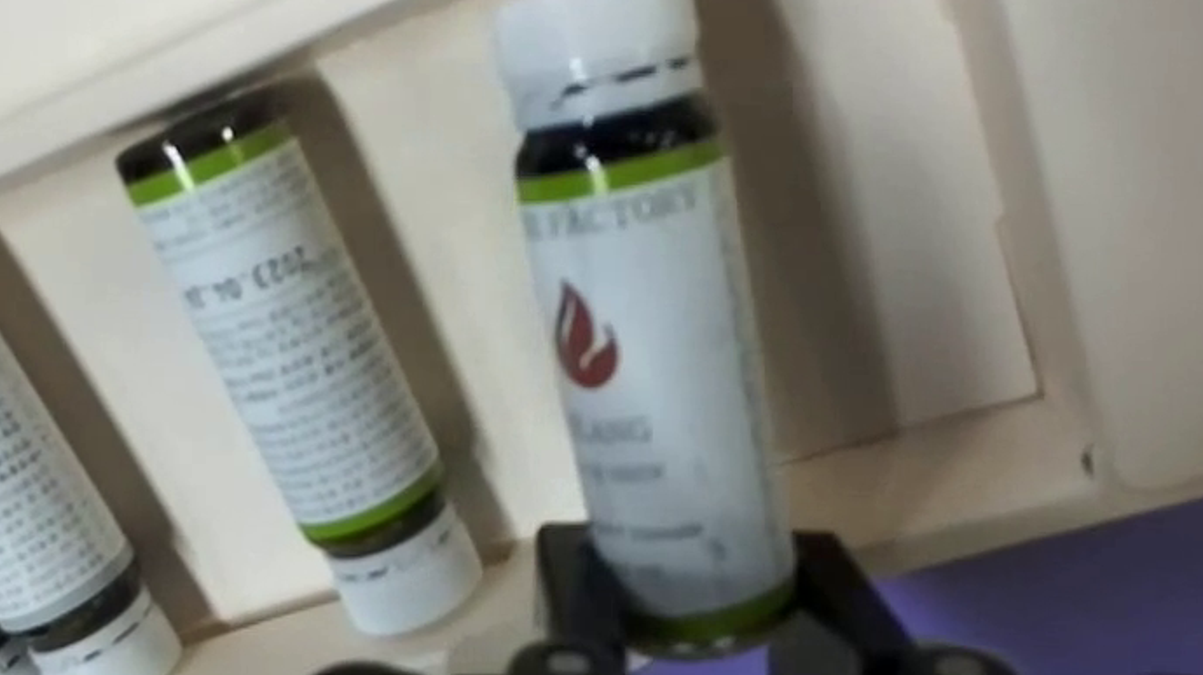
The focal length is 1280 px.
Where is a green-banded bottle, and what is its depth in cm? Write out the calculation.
Position in the image: (292, 335)
Edges: (190, 118), (422, 627)
Size in the image = √((422 − 190)² + (627 − 118)²) = 559 px
Real size ≈ 7.8 cm
Depth = focal length × real size ÷ size in the image = 1280 × 7.8 ÷ 559 = 17.9 cm
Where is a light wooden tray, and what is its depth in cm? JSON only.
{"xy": [1191, 168], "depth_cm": 14.1}
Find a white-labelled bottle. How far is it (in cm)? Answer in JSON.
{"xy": [659, 358], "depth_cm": 14.4}
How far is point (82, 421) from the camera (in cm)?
20.8
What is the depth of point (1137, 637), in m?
0.202
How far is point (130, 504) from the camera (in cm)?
21.3
